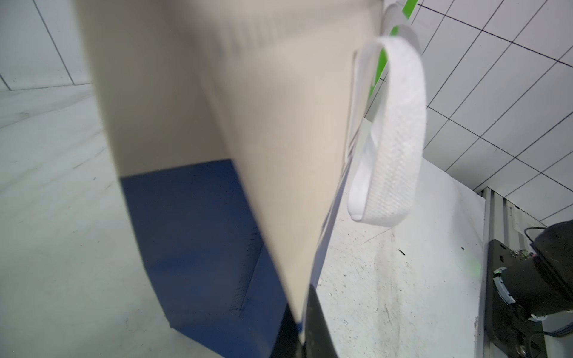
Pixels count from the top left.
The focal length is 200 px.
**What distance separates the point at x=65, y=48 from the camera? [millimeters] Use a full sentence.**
The z-distance from the camera to the point at x=65, y=48 is 353 mm.

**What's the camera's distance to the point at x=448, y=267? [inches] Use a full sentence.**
From where the picture was taken, the point at x=448, y=267 is about 12.5 in away.

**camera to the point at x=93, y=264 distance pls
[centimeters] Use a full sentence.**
The camera is separated from the point at x=93, y=264 by 19.6 cm.

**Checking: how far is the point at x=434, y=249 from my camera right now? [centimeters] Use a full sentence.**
The point at x=434, y=249 sits 33.2 cm from the camera.

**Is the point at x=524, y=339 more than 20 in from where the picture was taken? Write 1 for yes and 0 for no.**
0

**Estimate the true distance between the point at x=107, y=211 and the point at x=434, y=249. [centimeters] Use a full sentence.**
A straight line from the point at x=107, y=211 to the point at x=434, y=249 would be 46.2 cm long.

